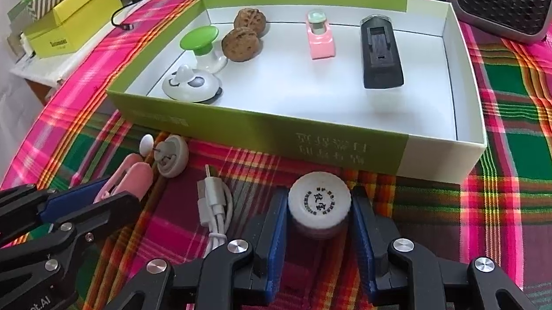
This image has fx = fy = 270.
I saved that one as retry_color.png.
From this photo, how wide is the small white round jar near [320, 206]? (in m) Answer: It measures about 0.03 m.
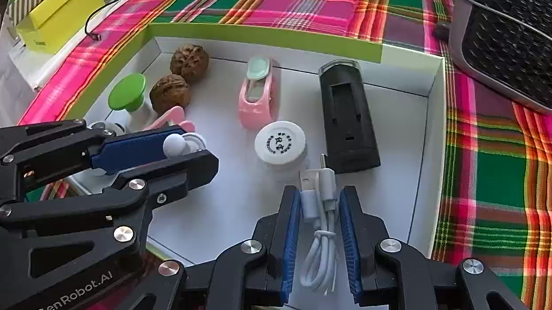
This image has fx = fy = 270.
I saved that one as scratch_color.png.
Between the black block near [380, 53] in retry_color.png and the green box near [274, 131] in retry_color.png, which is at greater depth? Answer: The black block is more distant.
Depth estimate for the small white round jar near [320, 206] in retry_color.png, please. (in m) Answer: Somewhere near 0.11 m.
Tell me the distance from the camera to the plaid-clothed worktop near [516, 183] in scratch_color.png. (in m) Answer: Around 0.13 m.
